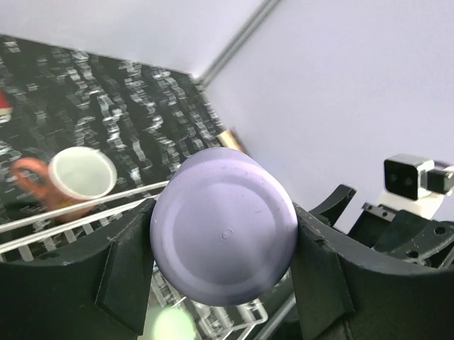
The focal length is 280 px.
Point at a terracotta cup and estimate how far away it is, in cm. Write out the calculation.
Pixel: (79, 175)
Edge pixels: (21, 187), (114, 167)
Size in the image = √((114 − 21)² + (187 − 167)²) = 95 px
Real size ≈ 12.6 cm
Distance from the camera = focal length × real size ÷ size in the image = 280 × 12.6 ÷ 95 = 37.1 cm
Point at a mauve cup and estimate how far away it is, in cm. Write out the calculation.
Pixel: (224, 231)
Edge pixels: (179, 290), (268, 172)
Size in the image = √((268 − 179)² + (290 − 172)²) = 148 px
Real size ≈ 5.8 cm
Distance from the camera = focal length × real size ÷ size in the image = 280 × 5.8 ÷ 148 = 11.0 cm
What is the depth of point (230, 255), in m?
0.108
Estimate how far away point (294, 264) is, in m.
0.123
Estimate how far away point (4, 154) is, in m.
0.412
